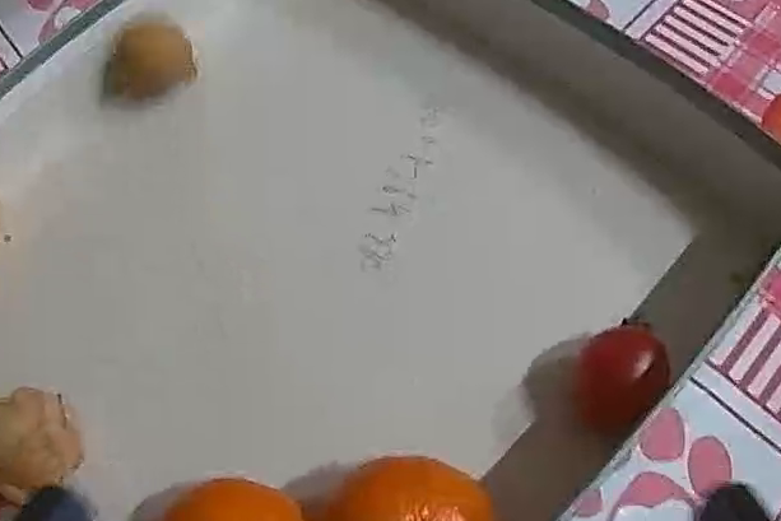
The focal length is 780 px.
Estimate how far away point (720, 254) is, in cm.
20.3
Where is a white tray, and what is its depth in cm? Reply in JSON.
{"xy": [419, 176], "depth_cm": 22.6}
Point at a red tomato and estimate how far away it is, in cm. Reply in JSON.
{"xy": [624, 366], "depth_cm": 17.4}
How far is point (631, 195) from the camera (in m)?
0.21
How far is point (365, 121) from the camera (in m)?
0.24
